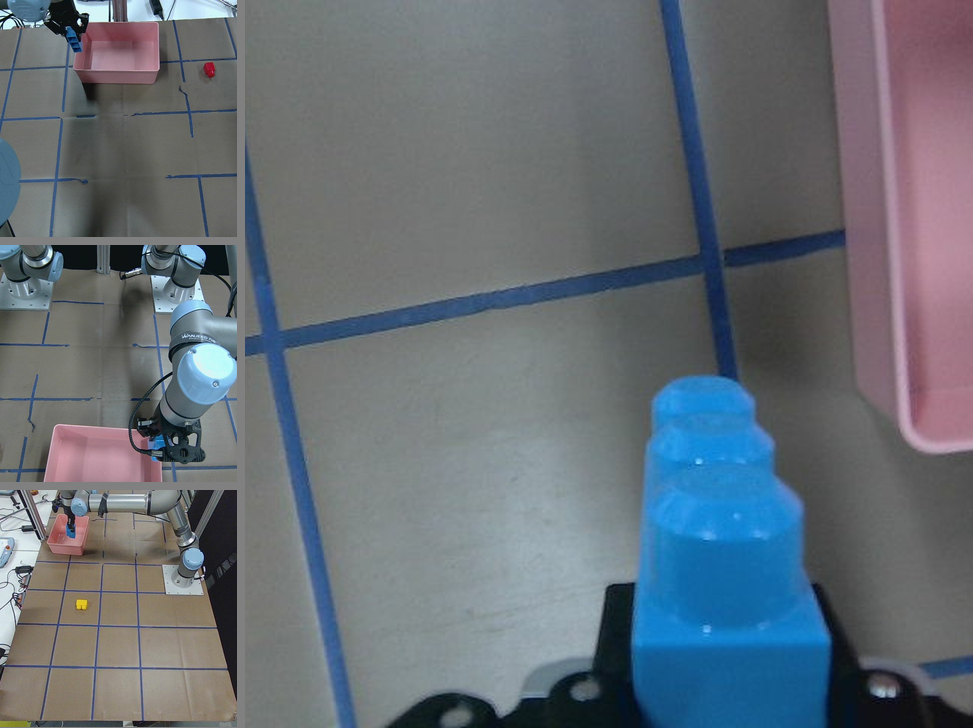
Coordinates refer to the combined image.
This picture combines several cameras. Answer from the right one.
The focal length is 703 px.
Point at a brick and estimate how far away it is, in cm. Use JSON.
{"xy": [718, 578], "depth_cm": 12.5}
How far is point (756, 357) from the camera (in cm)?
37.4
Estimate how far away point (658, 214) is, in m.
0.369
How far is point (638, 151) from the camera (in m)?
0.367
